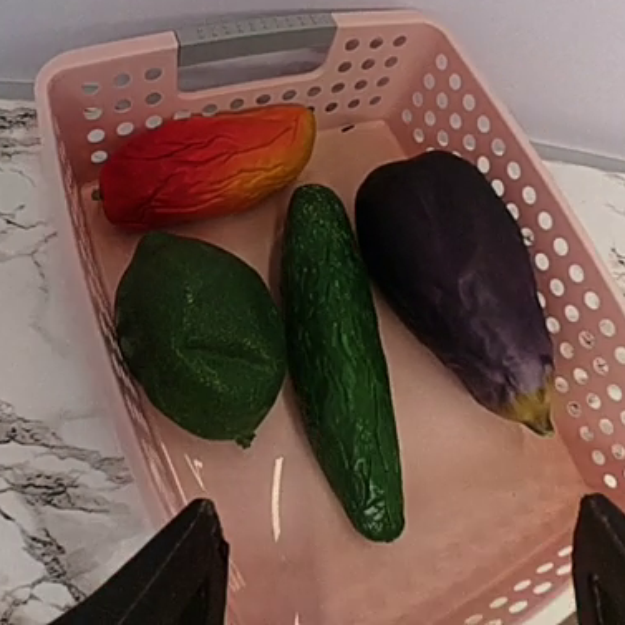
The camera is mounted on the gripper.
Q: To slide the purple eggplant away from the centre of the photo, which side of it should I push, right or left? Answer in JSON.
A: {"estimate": "left"}
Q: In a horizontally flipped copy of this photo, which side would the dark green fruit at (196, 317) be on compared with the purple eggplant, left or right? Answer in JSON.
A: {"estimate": "right"}
